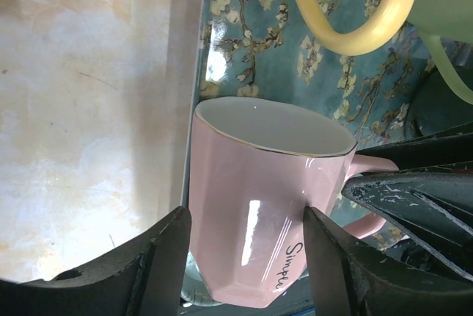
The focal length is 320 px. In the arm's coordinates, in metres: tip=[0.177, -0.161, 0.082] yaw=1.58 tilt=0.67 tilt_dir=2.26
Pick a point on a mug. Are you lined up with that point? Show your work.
Mug: at (276, 161)
Where the gripper would land if lowered straight down: (245, 215)
Offset right in the picture: about 0.008 m
Offset up in the picture: about 0.030 m
Picture right, in the arm's axes = (cos(yaw), sin(yaw)) = (cos(1.58), sin(1.58)) = (-0.009, 1.000)
Picture up, in the arm's axes = (-sin(yaw), cos(yaw)) = (-1.000, -0.009)
Move = offset right * picture right + offset up * picture up = 0.008 * (-0.009, 1.000) + 0.030 * (-1.000, -0.009) = (-0.030, 0.008) m
New position = tip + move = (0.177, -0.161) + (-0.030, 0.008) = (0.147, -0.153) m
Distance to move = sqrt((-0.030)^2 + 0.008^2) = 0.031 m
Lined up (within 0.02 m)? 0.031 >= 0.02, so no
